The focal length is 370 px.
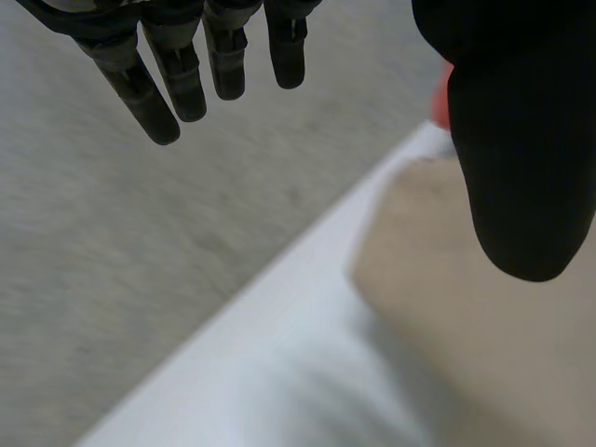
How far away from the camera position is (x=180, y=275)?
0.592 m

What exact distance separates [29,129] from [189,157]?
21.5 centimetres

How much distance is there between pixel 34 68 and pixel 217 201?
307 millimetres

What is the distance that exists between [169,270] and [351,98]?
1.640 feet

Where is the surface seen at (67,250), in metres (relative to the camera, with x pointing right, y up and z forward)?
(-0.326, -0.034, 0.512)

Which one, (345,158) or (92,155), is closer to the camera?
(92,155)

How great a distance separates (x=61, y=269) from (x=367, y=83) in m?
0.666

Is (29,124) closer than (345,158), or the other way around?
(29,124)

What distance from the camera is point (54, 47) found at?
0.499 metres

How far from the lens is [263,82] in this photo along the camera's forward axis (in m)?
0.661

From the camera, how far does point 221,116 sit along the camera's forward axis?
0.623 meters

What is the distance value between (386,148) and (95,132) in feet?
1.874

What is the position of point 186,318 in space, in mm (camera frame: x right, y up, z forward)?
(-184, -151, 598)

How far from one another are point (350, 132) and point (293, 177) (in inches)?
6.73

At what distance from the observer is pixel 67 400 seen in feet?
1.679

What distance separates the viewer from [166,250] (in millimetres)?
580

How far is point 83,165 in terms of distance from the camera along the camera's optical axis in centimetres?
52.0

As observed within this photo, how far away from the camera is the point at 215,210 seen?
62.0cm

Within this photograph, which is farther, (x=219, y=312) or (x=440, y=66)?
(x=440, y=66)

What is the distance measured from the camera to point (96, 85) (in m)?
0.526

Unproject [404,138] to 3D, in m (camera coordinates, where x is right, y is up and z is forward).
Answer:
(0.245, 0.205, 0.846)
